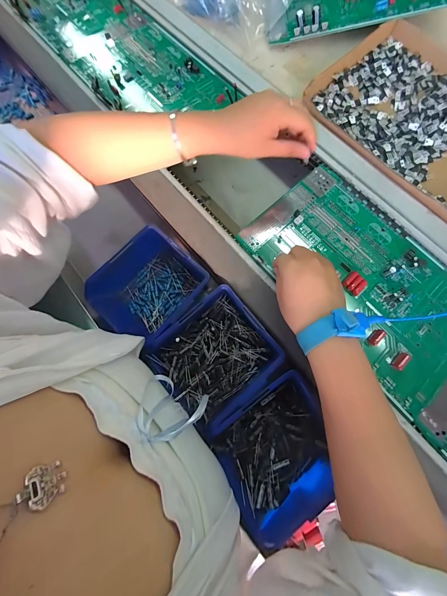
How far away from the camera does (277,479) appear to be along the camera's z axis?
35.6 cm

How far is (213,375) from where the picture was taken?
0.369 meters

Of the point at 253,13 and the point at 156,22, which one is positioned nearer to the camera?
the point at 253,13

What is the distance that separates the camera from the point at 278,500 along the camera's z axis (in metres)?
0.344

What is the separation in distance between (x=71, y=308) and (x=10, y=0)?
2.120ft

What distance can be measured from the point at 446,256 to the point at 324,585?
35.8 centimetres

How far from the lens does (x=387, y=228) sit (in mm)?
351

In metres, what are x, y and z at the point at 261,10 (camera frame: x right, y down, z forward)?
(0.066, -0.508, 0.387)

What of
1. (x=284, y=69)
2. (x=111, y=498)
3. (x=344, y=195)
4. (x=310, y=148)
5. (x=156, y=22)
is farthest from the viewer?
(x=156, y=22)

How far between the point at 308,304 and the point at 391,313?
152 millimetres

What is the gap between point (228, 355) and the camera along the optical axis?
1.209 feet

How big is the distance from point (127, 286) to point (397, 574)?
1.304ft

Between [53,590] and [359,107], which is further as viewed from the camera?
[359,107]

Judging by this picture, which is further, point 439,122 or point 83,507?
point 439,122

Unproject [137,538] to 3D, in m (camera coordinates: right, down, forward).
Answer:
(-0.052, 0.151, 0.224)

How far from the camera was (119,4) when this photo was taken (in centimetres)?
48.1

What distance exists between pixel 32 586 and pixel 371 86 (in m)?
0.638

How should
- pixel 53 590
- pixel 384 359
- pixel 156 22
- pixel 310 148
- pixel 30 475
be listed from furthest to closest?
1. pixel 156 22
2. pixel 384 359
3. pixel 310 148
4. pixel 30 475
5. pixel 53 590

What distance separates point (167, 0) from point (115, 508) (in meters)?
0.791

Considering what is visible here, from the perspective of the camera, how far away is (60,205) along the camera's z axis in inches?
12.15

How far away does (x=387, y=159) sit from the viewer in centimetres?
34.8

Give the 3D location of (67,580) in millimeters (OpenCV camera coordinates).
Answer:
(-81, 148, 196)

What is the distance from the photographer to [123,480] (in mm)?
244
